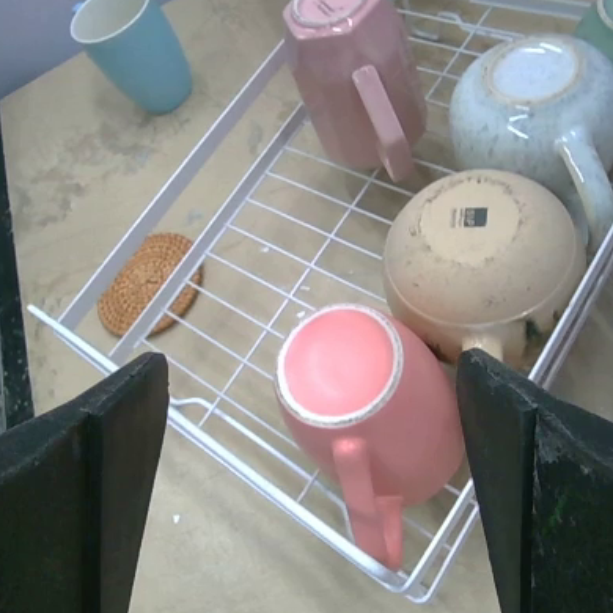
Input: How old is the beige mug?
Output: Can't tell from the photo
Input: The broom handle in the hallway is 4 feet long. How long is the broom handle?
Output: The broom handle is 4 feet long.
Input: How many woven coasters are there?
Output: Just one
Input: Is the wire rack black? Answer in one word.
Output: White
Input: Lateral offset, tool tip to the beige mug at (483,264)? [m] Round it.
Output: Right 0.08 m
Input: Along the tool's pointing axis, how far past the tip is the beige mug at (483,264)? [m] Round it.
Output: Approximately 0.10 m
